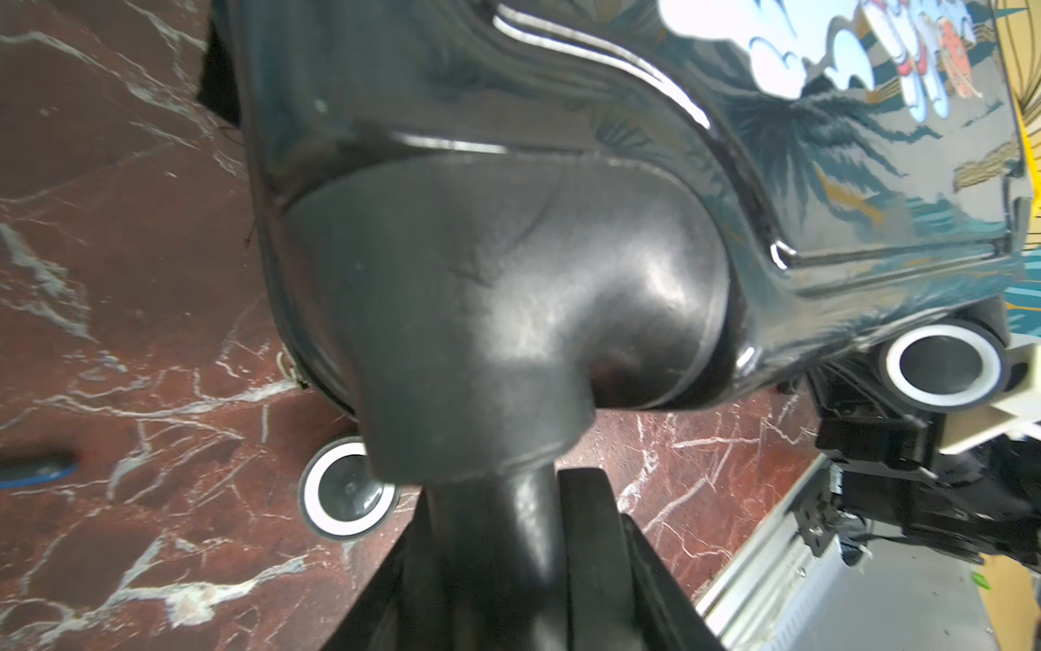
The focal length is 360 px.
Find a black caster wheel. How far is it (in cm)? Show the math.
Pixel: (348, 503)
Endpoints: (314, 455), (371, 531)
Apparent size = sqrt((371 - 314)**2 + (531 - 455)**2) = 95 px
Physical size ~ 5.7 cm
Distance = focal length * physical size / apparent size = 360 * 5.7 / 95 = 21.6 cm
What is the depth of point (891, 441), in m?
0.279
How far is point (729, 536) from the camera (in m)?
0.401
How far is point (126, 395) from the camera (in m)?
0.203
